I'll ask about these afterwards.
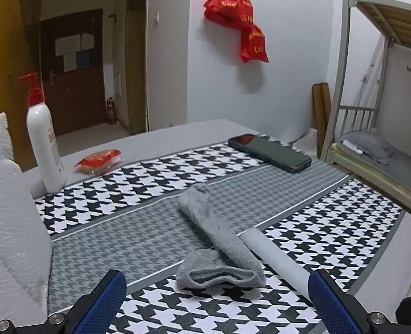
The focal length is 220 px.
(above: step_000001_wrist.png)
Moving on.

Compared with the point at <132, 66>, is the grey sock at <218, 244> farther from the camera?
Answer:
No
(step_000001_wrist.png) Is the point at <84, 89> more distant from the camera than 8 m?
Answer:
No
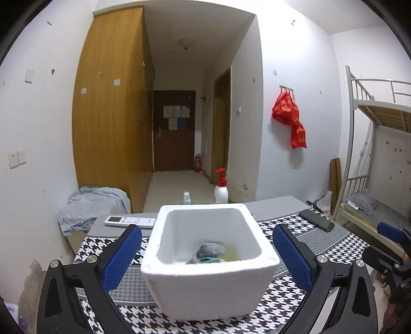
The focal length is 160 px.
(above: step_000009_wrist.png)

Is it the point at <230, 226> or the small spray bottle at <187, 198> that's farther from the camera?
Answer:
The small spray bottle at <187, 198>.
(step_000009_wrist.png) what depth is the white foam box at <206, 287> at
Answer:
0.16 m.
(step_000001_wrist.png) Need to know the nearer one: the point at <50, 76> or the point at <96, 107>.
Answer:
The nearer one is the point at <50, 76>.
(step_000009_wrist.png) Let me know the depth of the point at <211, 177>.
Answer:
Around 3.16 m.
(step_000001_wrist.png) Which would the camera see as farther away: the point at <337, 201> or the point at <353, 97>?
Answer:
the point at <353, 97>
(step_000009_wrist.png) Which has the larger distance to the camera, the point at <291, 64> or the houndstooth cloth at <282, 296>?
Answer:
The point at <291, 64>, I'd say.
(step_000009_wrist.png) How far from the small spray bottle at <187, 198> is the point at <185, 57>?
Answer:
About 3.22 m, straight-line.
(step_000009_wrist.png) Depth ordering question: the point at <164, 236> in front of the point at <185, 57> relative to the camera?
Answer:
Yes
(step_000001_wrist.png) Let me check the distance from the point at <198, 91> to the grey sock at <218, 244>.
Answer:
My estimate is 1.31 m.
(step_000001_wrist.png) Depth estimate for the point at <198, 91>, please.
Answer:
It's roughly 1.38 m from the lens.
